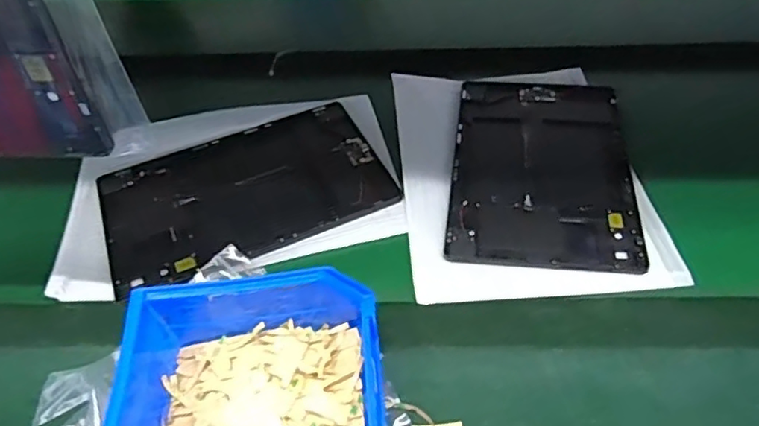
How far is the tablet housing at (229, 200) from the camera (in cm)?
50.7
